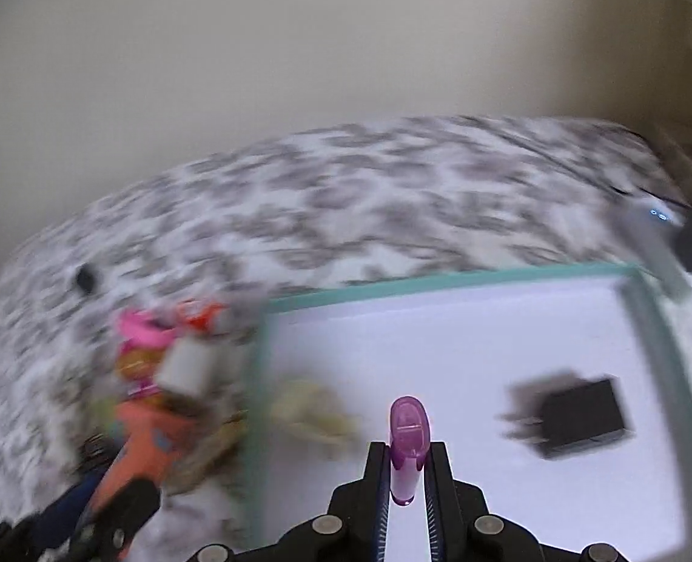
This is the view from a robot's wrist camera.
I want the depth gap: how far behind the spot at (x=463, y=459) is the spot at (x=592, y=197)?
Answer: 11.9 cm
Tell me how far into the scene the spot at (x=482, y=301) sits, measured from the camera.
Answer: 26.5 cm
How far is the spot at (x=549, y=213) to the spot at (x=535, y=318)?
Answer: 12.5 cm
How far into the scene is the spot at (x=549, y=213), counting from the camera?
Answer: 31.3 cm
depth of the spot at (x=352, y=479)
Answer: 20.8 cm
